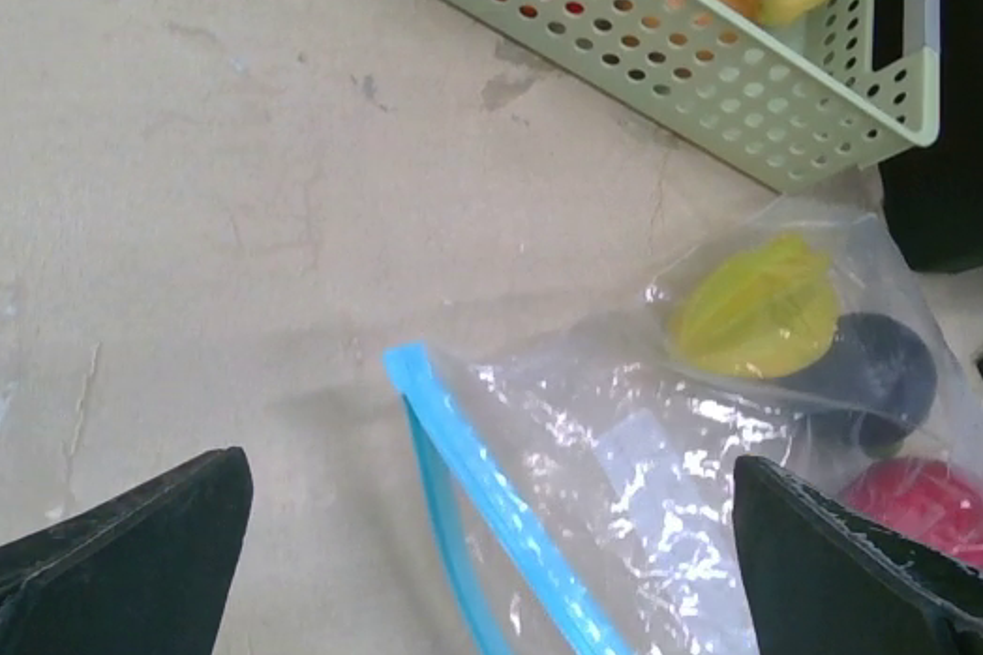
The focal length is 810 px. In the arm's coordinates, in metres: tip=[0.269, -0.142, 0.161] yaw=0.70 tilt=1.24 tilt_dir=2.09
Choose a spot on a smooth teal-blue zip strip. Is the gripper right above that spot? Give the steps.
Smooth teal-blue zip strip: at (449, 445)
Spot straight below the gripper: (300, 545)
Gap right in the image ~ 0.030 m
Gap up in the image ~ 0.026 m
Image right, in the arm's axes = (cos(yaw), sin(yaw)) = (cos(0.70), sin(0.70)) = (0.765, 0.644)
Image up, in the arm's axes = (-sin(yaw), cos(yaw)) = (-0.644, 0.765)
Move = gap right * image right + gap up * image up = 0.030 * (0.765, 0.644) + 0.026 * (-0.644, 0.765) = (0.006, 0.039) m
Target = tip + move = (0.269, -0.142) + (0.006, 0.039) = (0.275, -0.103) m
Distance to move = sqrt(0.006**2 + 0.039**2) = 0.039 m
Lined up (within 0.02 m)? 0.039 >= 0.02, so no
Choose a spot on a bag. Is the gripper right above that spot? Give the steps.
Bag: at (773, 359)
Spot straight below the gripper: (300, 545)
Gap right in the image ~ 0.184 m
Gap up in the image ~ 0.084 m
Image right, in the arm's axes = (cos(yaw), sin(yaw)) = (cos(0.70), sin(0.70)) = (0.765, 0.644)
Image up, in the arm's axes = (-sin(yaw), cos(yaw)) = (-0.644, 0.765)
Move = gap right * image right + gap up * image up = 0.184 * (0.765, 0.644) + 0.084 * (-0.644, 0.765) = (0.087, 0.183) m
Target = tip + move = (0.269, -0.142) + (0.087, 0.183) = (0.356, 0.041) m
Distance to move = sqrt(0.087**2 + 0.183**2) = 0.203 m
Lined up (within 0.02 m)? 0.203 >= 0.02, so no
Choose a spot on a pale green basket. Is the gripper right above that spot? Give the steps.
Pale green basket: at (773, 96)
Spot straight below the gripper: (300, 545)
Gap right in the image ~ 0.181 m
Gap up in the image ~ 0.204 m
Image right, in the arm's axes = (cos(yaw), sin(yaw)) = (cos(0.70), sin(0.70)) = (0.765, 0.644)
Image up, in the arm's axes = (-sin(yaw), cos(yaw)) = (-0.644, 0.765)
Move = gap right * image right + gap up * image up = 0.181 * (0.765, 0.644) + 0.204 * (-0.644, 0.765) = (0.007, 0.273) m
Target = tip + move = (0.269, -0.142) + (0.007, 0.273) = (0.276, 0.131) m
Distance to move = sqrt(0.007**2 + 0.273**2) = 0.273 m
Lined up (within 0.02 m)? 0.273 >= 0.02, so no
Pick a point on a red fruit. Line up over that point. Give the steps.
Red fruit: at (912, 492)
Spot straight below the gripper: (300, 545)
Gap right in the image ~ 0.251 m
Gap up in the image ~ 0.031 m
Image right, in the arm's axes = (cos(yaw), sin(yaw)) = (cos(0.70), sin(0.70)) = (0.765, 0.644)
Image up, in the arm's axes = (-sin(yaw), cos(yaw)) = (-0.644, 0.765)
Move = gap right * image right + gap up * image up = 0.251 * (0.765, 0.644) + 0.031 * (-0.644, 0.765) = (0.172, 0.185) m
Target = tip + move = (0.269, -0.142) + (0.172, 0.185) = (0.441, 0.043) m
Distance to move = sqrt(0.172**2 + 0.185**2) = 0.253 m
Lined up to begin with (within 0.02 m)? 0.253 >= 0.02, so no
